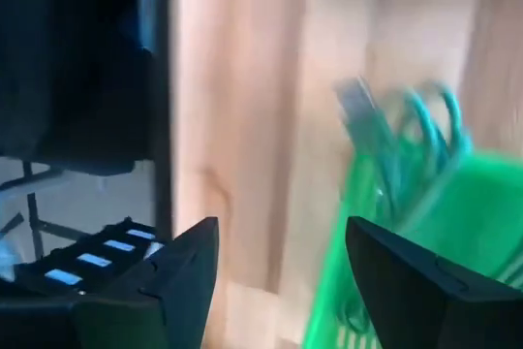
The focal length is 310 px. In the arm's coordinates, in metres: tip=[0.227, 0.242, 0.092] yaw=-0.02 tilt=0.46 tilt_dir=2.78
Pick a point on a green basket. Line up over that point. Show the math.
Green basket: at (470, 221)
Spot straight below the gripper: (342, 172)
Error right in the picture ≈ 0.071 m
Error up in the picture ≈ -0.022 m
Picture right, in the arm's axes = (cos(yaw), sin(yaw)) = (cos(-0.02), sin(-0.02)) = (1.000, -0.020)
Picture up, in the arm's axes = (-sin(yaw), cos(yaw)) = (0.020, 1.000)
Move = error right × picture right + error up × picture up = 0.071 × (1.000, -0.020) + (-0.022) × (0.020, 1.000) = (0.071, -0.023) m
Goal = tip + move = (0.227, 0.242) + (0.071, -0.023) = (0.298, 0.219) m
Length of the move = √(0.071² + (-0.023)²) = 0.075 m
Lined up before moving (within 0.02 m)? 0.075 ≥ 0.02, so no
